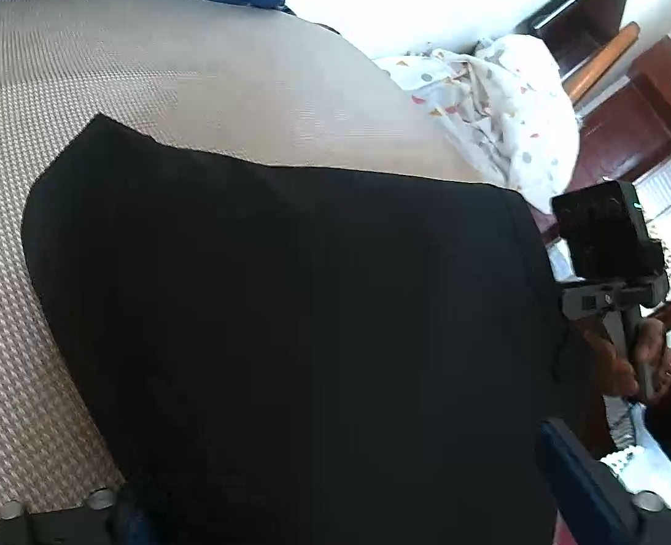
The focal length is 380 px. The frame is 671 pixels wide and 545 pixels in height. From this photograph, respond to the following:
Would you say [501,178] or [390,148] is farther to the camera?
[501,178]

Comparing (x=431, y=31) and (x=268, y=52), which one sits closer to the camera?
(x=268, y=52)

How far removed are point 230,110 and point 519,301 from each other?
8.73 inches

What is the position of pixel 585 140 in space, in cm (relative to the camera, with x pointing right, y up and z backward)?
(257.1, 147.7, -317.9)

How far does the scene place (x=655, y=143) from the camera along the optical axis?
250.7 cm

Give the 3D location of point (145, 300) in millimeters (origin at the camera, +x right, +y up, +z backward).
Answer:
(-58, -7, -105)

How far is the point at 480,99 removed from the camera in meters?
0.878

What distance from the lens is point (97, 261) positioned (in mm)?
101

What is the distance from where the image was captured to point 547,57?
0.929 m

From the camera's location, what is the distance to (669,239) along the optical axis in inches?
95.21

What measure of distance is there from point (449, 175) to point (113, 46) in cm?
38.6

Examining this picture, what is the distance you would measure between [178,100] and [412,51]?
3.025ft

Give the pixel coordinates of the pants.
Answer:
(288, 361)

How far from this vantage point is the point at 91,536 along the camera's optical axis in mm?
50

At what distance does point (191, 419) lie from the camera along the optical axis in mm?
94

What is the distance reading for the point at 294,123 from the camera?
26.9cm

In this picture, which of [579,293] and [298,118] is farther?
[298,118]

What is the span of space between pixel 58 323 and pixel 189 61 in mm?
221
